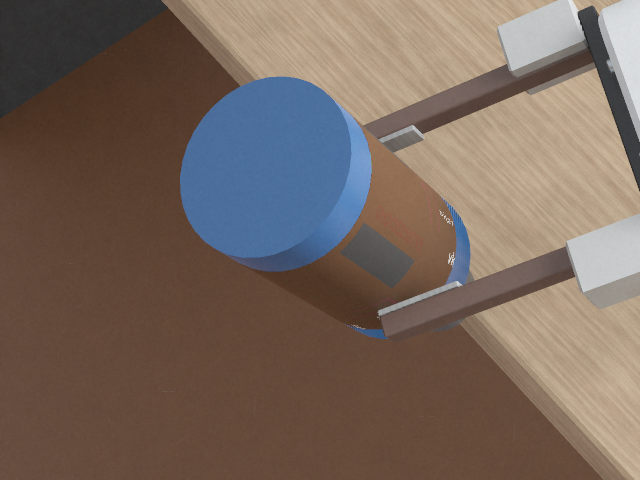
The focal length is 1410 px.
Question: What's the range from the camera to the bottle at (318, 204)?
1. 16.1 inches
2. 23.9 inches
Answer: 1

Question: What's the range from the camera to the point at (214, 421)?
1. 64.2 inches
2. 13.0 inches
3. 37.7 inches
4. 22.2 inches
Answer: 1

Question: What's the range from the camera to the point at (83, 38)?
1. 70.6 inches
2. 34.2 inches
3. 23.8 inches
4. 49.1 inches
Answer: 1

